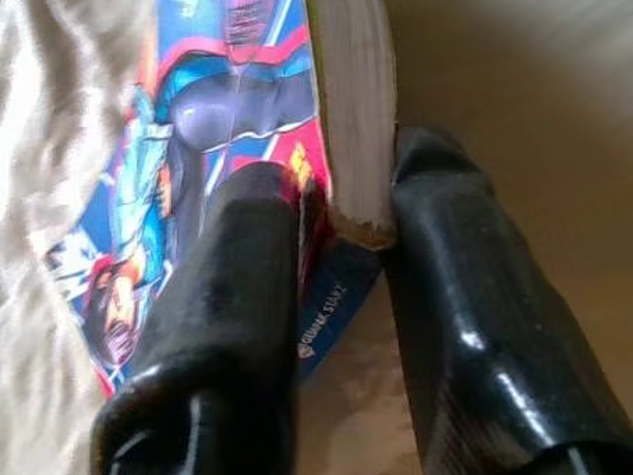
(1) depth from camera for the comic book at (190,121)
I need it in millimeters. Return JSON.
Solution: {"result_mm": 171}
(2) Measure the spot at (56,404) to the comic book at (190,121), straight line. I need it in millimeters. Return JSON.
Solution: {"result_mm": 192}
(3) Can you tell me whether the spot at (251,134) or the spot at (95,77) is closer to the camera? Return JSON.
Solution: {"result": "spot at (251,134)"}
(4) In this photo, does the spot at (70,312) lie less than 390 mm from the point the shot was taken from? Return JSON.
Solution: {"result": true}
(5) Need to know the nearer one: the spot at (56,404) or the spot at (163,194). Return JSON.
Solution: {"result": "spot at (163,194)"}
